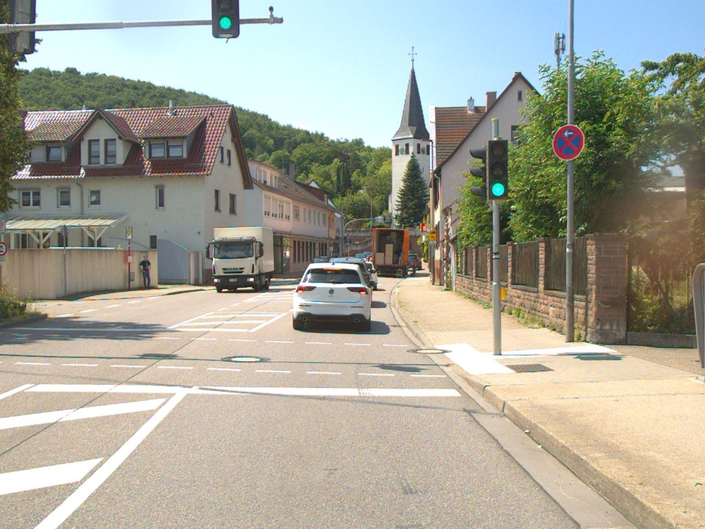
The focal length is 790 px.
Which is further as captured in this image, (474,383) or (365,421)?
(474,383)

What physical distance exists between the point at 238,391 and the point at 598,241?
7239 millimetres

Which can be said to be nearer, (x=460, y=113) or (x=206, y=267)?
(x=206, y=267)

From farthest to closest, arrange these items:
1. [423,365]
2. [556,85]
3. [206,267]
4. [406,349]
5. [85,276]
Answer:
1. [206,267]
2. [85,276]
3. [556,85]
4. [406,349]
5. [423,365]

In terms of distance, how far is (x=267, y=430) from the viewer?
7.19 metres

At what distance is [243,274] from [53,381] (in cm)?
2846

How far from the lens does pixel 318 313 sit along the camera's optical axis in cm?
1692

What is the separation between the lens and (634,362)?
10939 mm

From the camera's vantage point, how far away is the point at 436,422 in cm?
762

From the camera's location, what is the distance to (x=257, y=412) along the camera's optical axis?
7.90 metres

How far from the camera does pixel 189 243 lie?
51.2 metres

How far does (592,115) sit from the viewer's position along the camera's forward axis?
15147 mm

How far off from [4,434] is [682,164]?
1077 cm

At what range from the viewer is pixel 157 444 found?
654 cm

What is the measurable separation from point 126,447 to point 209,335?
9.30m

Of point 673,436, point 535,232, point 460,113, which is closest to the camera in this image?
point 673,436

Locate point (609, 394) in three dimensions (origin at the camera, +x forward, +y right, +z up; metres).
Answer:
(8.37, 2.69, -1.30)

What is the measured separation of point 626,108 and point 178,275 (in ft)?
128

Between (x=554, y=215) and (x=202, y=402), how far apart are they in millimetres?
13607

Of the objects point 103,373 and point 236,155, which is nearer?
point 103,373

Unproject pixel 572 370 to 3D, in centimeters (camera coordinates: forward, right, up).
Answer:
(1045, 289, -132)

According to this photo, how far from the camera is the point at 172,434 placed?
22.6 ft

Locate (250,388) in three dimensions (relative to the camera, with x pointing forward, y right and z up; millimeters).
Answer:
(9408, -1218, -1412)
